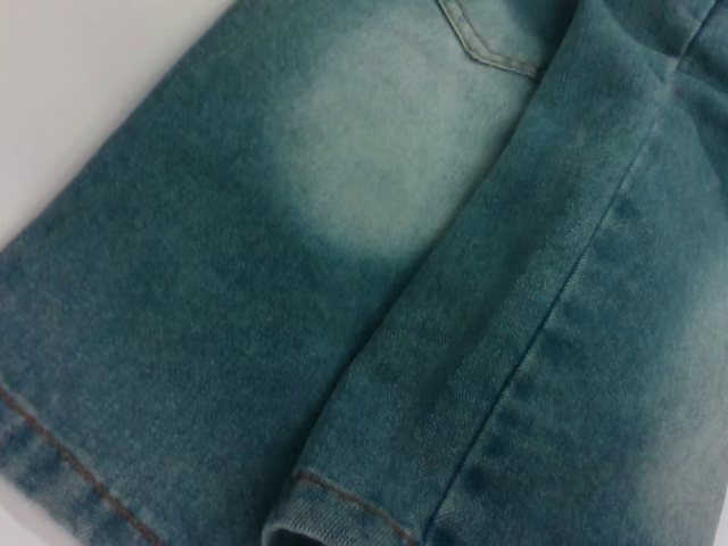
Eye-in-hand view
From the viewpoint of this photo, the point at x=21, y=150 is 8.7 inches away.
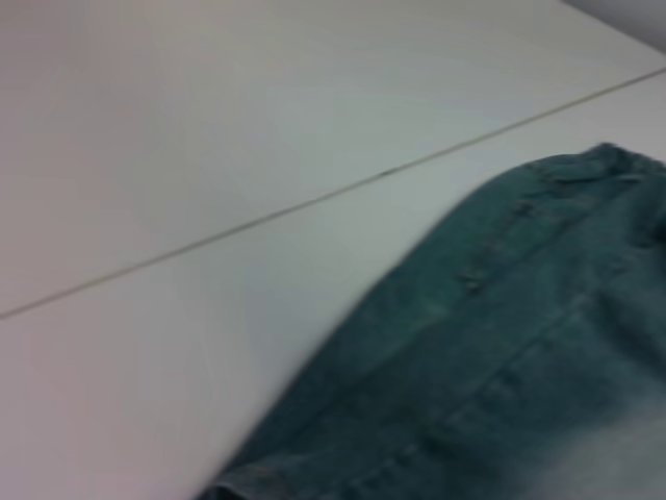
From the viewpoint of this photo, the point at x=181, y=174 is 17.4 inches away.
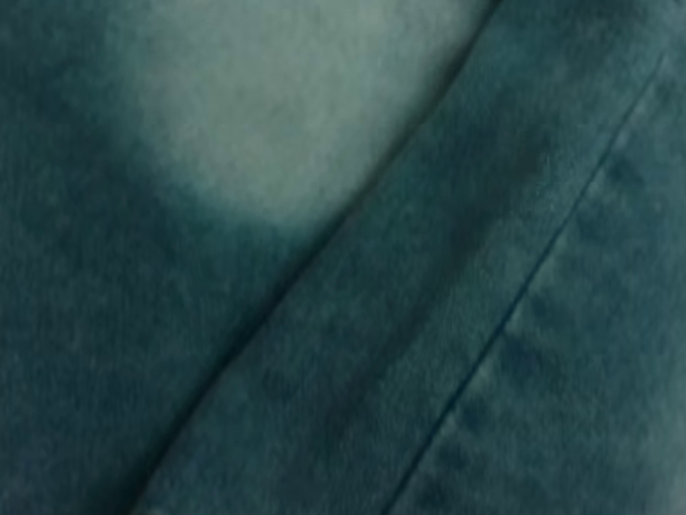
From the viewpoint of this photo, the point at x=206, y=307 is 9.7 inches away.
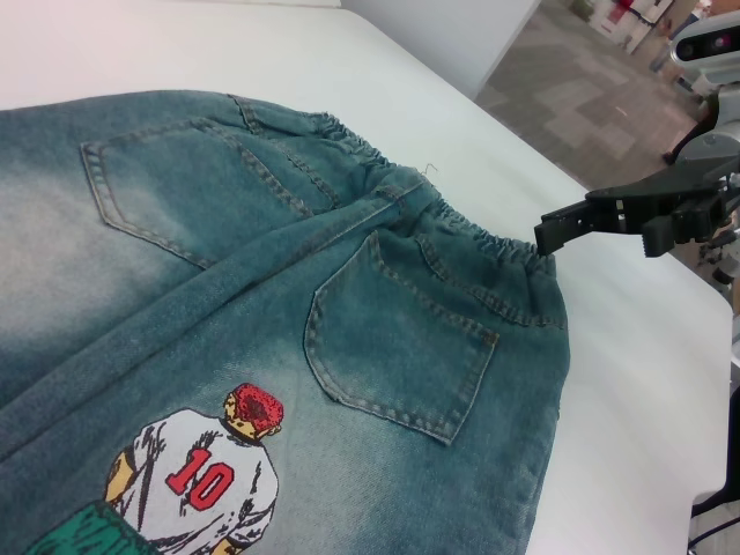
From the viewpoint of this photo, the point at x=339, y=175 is 19.0 inches away.
